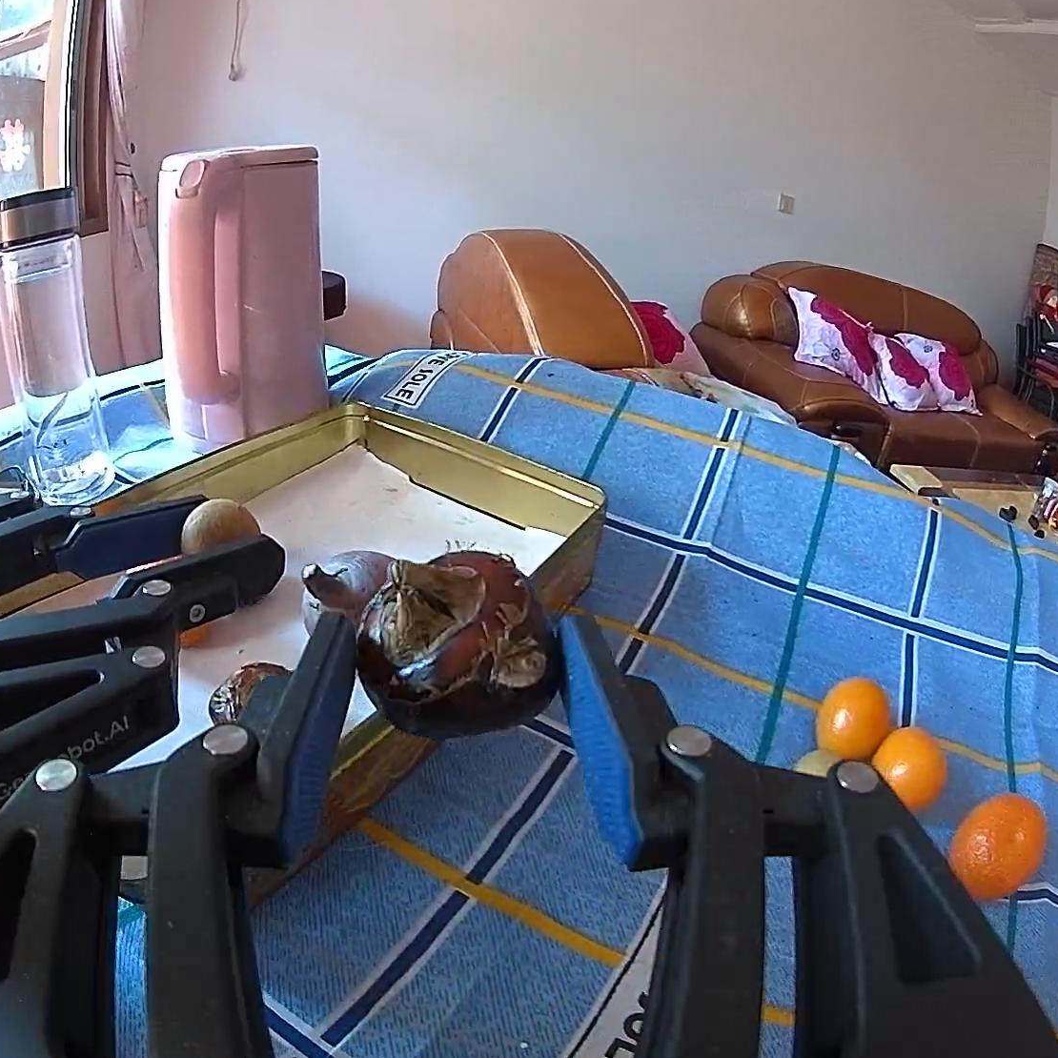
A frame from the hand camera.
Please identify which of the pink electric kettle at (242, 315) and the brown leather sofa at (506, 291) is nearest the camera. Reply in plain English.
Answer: The pink electric kettle is closest.
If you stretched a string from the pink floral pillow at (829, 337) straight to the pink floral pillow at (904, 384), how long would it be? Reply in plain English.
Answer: Somewhere around 0.418 metres.
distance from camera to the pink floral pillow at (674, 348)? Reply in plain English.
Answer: Roughly 1.863 metres.
